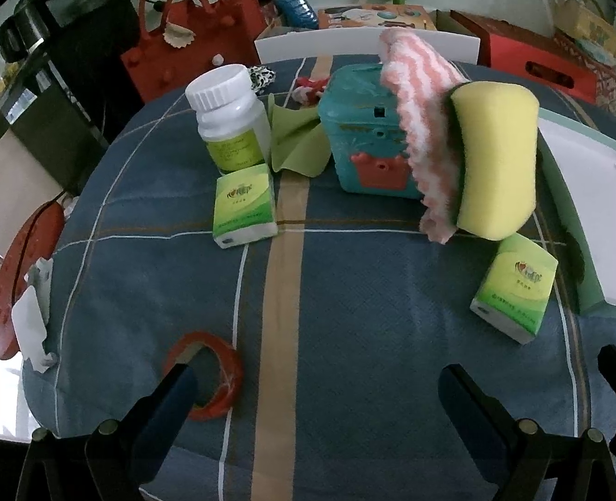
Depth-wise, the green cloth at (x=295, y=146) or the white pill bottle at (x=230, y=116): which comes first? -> white pill bottle
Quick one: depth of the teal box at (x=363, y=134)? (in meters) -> 0.164
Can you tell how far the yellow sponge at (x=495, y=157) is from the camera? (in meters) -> 0.125
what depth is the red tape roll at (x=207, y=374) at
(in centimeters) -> 16.7
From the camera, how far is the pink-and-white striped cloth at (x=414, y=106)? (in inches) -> 5.0
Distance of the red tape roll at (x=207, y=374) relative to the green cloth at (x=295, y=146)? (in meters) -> 0.204
